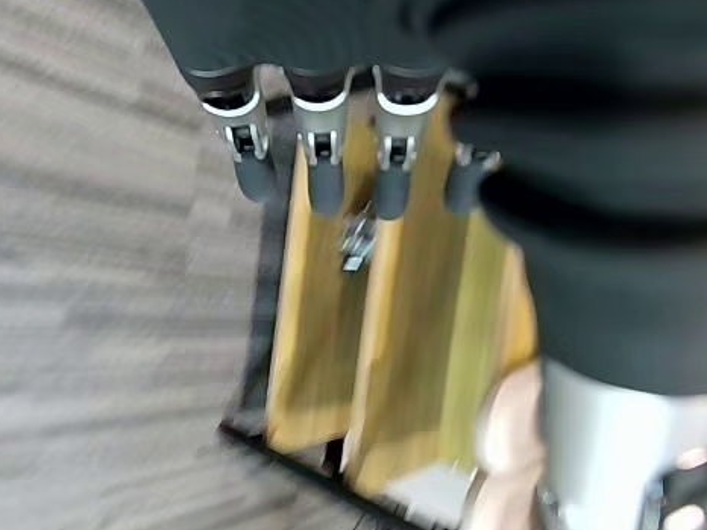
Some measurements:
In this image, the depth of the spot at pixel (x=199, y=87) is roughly 114 millimetres.
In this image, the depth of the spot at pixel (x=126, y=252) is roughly 629 millimetres.
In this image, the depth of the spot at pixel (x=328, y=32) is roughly 76 millimetres.
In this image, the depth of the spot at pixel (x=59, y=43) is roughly 564 millimetres.
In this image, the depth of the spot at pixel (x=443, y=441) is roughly 674 millimetres.
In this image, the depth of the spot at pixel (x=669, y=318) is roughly 61 millimetres.
